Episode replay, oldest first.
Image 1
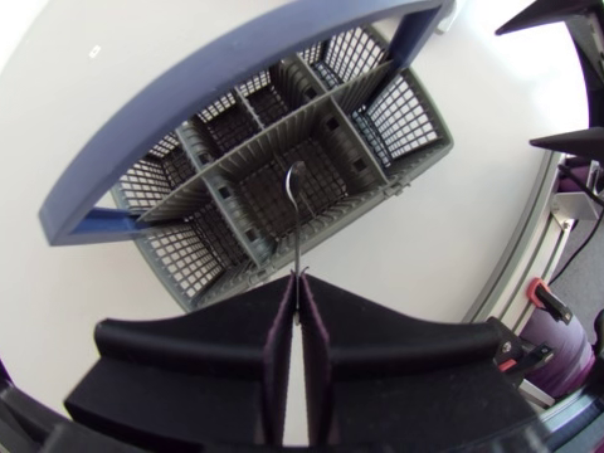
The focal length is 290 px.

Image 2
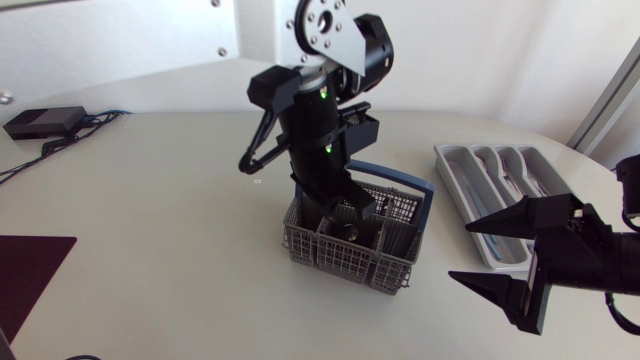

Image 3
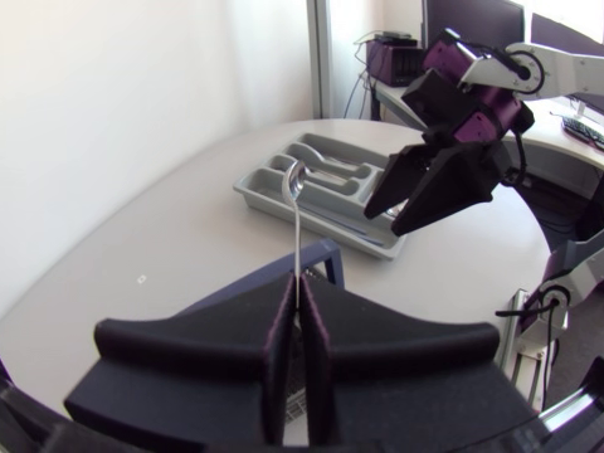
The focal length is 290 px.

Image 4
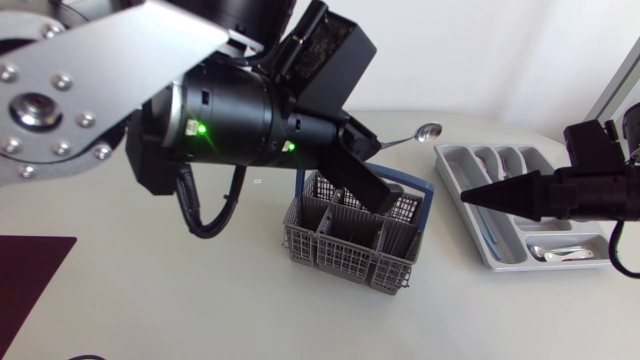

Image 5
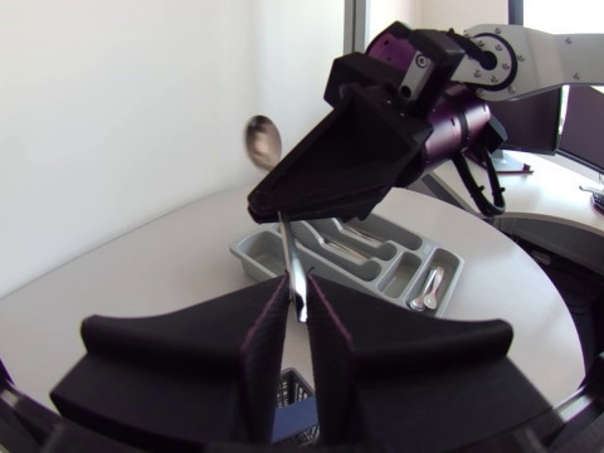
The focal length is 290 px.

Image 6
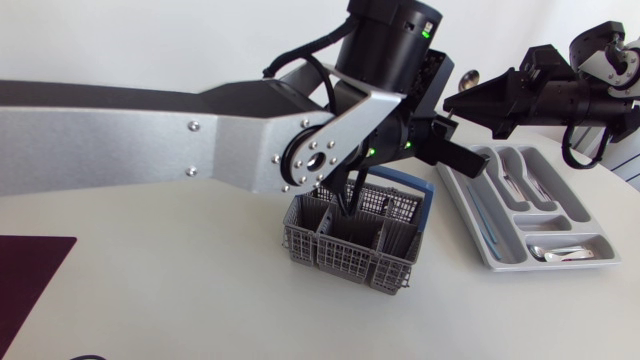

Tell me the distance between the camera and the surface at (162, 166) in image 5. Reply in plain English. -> The estimated depth of the surface at (162, 166) in image 5 from the camera is 64.1 cm.
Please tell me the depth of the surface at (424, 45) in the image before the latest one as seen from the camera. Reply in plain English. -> In camera coordinates, the surface at (424, 45) in the image before the latest one has a depth of 9.8 cm.
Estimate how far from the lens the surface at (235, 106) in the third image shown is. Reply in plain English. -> The picture puts the surface at (235, 106) in the third image shown at a depth of 89.7 cm.
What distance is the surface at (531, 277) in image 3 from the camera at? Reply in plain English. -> From the lens, the surface at (531, 277) in image 3 is about 41.4 cm away.
